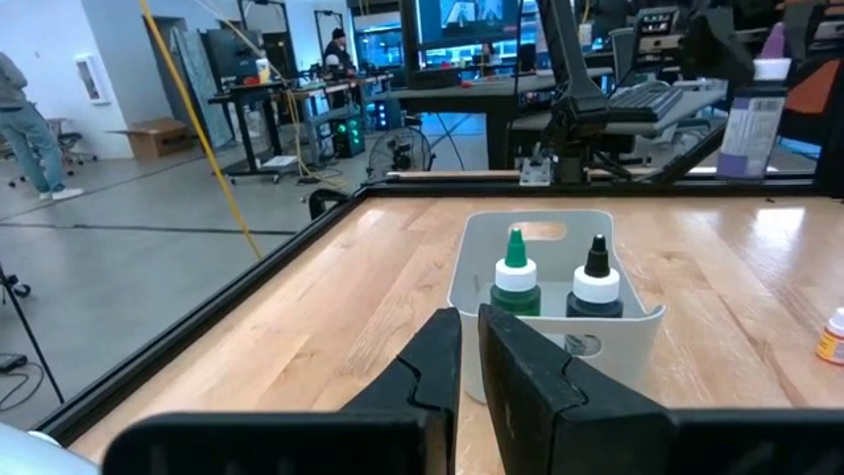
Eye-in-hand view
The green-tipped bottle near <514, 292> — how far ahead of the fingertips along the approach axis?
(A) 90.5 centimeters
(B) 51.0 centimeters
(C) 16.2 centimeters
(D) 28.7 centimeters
(C)
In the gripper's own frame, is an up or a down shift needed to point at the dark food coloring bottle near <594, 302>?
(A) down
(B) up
(A)
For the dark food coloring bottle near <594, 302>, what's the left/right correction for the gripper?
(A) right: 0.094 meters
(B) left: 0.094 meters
(A)
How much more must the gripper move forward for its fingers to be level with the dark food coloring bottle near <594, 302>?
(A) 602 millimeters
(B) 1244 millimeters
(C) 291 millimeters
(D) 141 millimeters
(D)
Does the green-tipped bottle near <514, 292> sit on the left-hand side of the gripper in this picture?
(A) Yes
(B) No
(B)
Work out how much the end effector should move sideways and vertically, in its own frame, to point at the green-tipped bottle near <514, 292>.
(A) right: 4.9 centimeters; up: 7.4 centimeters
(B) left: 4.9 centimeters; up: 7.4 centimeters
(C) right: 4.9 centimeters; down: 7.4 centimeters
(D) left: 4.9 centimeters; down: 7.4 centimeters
(C)
